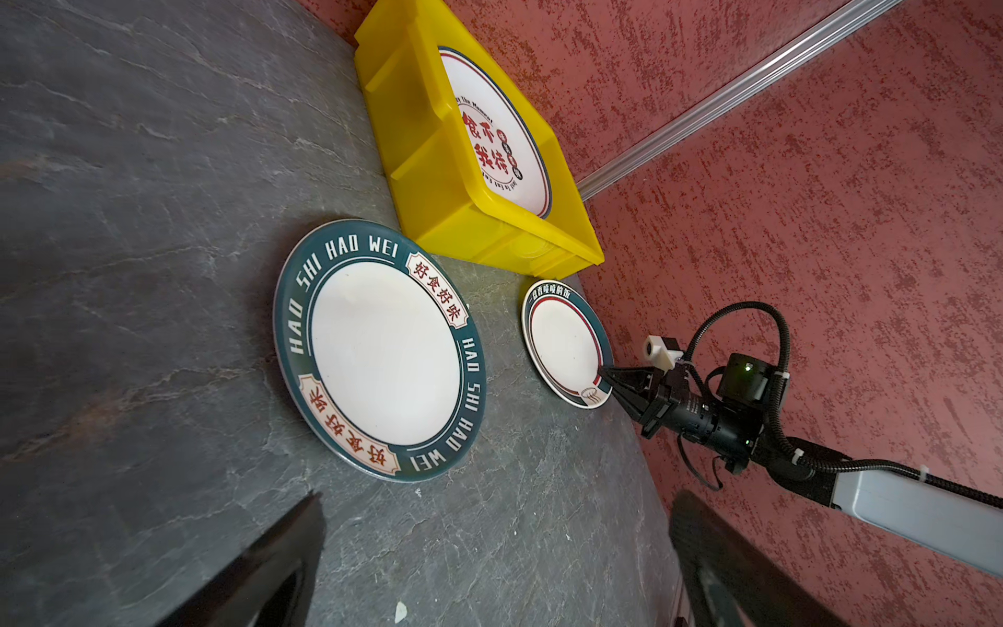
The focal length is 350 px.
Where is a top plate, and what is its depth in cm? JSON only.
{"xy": [377, 340], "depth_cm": 25.6}
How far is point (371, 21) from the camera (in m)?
0.351
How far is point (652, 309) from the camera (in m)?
0.778
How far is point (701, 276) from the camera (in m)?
0.730
